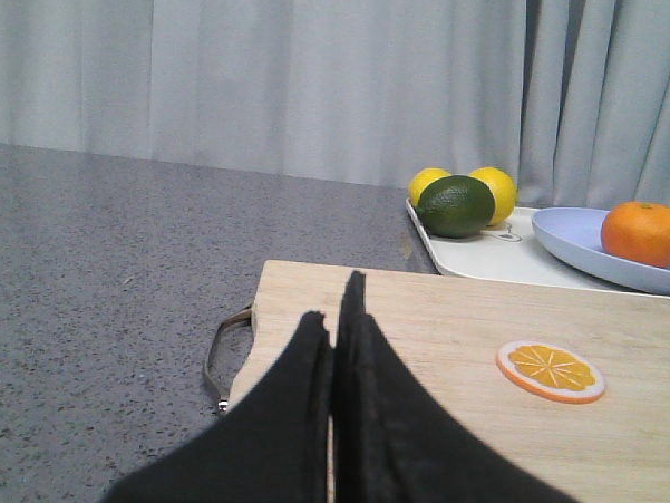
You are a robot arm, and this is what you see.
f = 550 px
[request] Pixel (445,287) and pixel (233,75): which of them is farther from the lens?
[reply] Pixel (233,75)
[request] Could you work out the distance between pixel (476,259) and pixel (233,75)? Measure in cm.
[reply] 41.2 cm
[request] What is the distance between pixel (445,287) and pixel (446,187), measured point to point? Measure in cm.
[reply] 17.6 cm
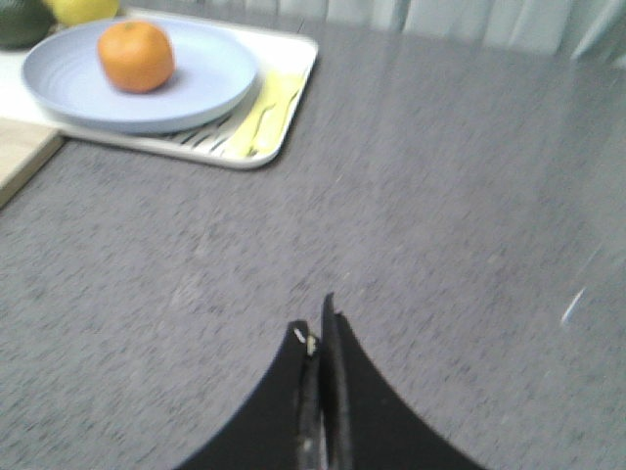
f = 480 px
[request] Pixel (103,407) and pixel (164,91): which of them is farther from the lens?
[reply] Pixel (164,91)
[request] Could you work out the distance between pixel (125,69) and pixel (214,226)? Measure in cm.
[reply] 19.4 cm
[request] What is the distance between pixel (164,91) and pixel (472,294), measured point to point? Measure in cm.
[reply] 36.7 cm
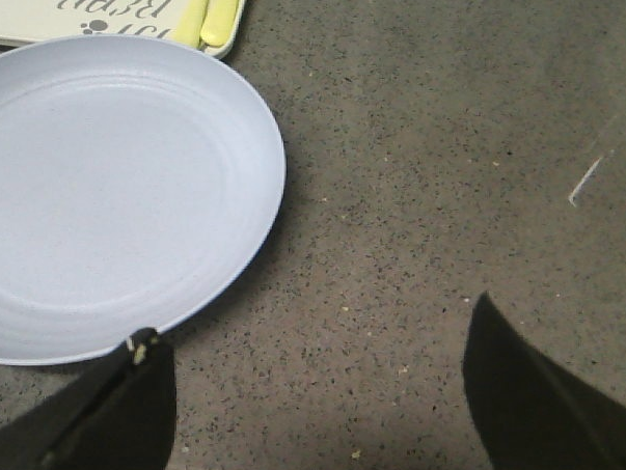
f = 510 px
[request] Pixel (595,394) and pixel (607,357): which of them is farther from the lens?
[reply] Pixel (607,357)
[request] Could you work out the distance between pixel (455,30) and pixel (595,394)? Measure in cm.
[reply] 38.5 cm
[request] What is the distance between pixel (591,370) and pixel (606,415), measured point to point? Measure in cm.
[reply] 22.7 cm
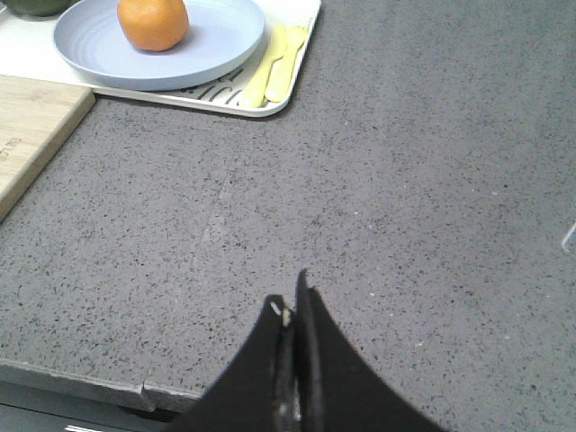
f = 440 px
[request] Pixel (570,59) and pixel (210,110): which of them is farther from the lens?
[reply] Pixel (570,59)
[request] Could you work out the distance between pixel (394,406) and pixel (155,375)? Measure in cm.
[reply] 23.7 cm
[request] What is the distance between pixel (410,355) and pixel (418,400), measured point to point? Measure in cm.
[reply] 2.7 cm
